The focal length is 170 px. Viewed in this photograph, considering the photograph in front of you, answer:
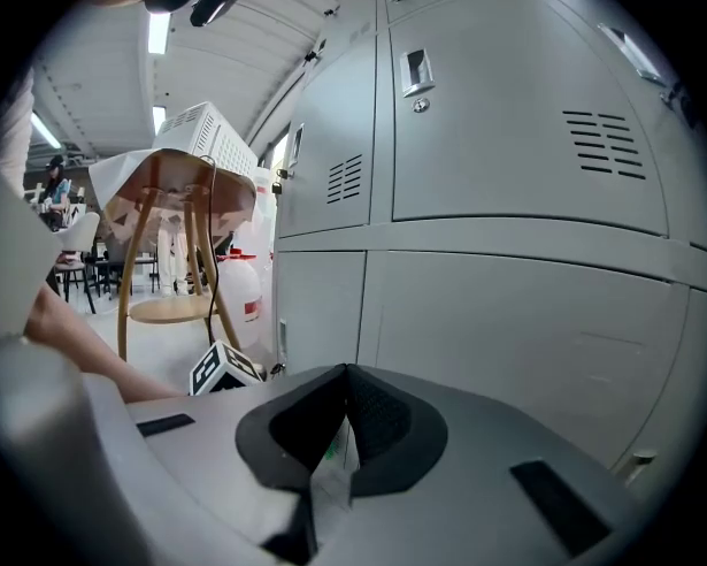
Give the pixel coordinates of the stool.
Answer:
[170, 308]

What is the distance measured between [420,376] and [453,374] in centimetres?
3.5

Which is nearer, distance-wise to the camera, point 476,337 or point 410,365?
point 476,337

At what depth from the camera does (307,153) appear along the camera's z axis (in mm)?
298

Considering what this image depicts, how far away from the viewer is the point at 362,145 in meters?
0.203

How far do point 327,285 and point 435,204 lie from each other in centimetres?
18.0

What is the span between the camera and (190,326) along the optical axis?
0.750 m

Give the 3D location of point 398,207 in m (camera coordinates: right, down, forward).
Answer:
(0.048, -0.081, 0.174)

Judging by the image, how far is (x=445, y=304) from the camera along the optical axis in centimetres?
14.5

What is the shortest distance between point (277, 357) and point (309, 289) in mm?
256

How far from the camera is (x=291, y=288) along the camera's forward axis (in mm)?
342

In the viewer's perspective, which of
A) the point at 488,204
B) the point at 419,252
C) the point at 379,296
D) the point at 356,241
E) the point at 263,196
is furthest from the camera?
the point at 263,196

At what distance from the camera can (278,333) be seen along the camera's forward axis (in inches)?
15.72

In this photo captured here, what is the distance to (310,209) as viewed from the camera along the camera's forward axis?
0.287 m

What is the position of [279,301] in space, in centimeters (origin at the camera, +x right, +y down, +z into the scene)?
(-17.2, 4.4, 38.4)

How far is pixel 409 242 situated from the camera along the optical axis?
0.549 feet

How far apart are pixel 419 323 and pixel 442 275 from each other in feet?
0.170

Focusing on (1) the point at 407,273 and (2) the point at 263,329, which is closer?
(1) the point at 407,273
